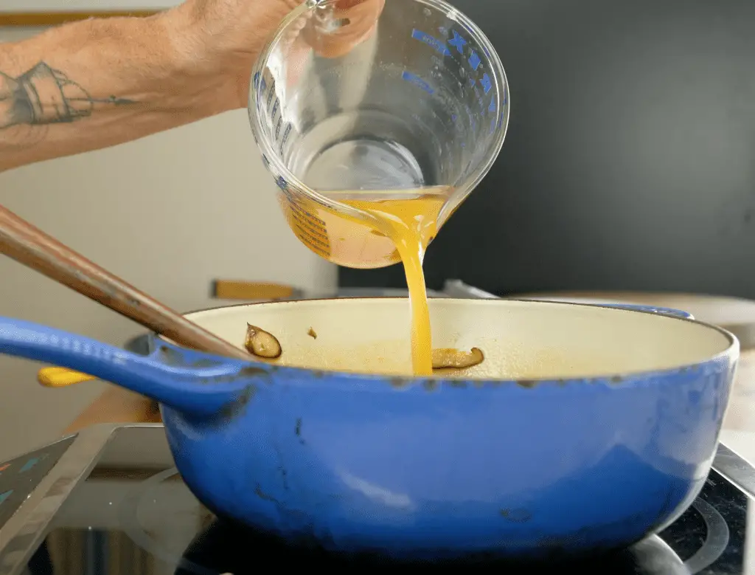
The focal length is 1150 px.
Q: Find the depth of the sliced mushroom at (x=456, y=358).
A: 21.9 inches
